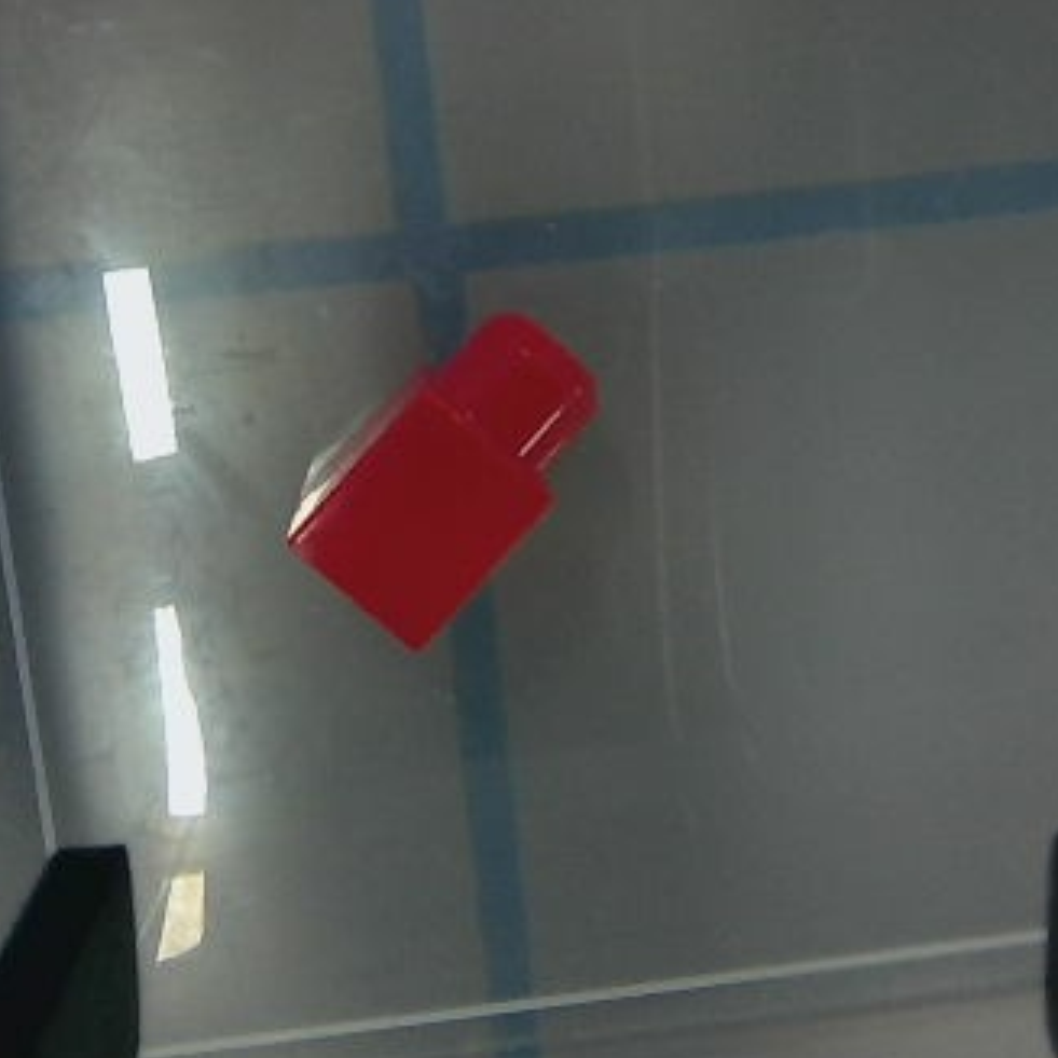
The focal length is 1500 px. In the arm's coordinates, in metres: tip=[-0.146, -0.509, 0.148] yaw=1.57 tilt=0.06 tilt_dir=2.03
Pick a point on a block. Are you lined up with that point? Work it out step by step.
Block: at (441, 490)
Where the gripper would land: (497, 561)
Gap right in the picture ≈ -0.012 m
Gap up in the picture ≈ 0.022 m
Picture right, in the arm's axes = (cos(yaw), sin(yaw)) = (cos(1.57), sin(1.57)) = (0.001, 1.000)
Picture up, in the arm's axes = (-sin(yaw), cos(yaw)) = (-1.000, 0.001)
Move = gap right × picture right + gap up × picture up = -0.012 × (0.001, 1.000) + 0.022 × (-1.000, 0.001) = (-0.022, -0.012) m
Target = tip + move = (-0.146, -0.509) + (-0.022, -0.012) = (-0.168, -0.521) m
Length of the move = √((-0.022)² + (-0.012)²) = 0.025 m
Lined up (within 0.02 m)? 0.025 ≥ 0.02, so no
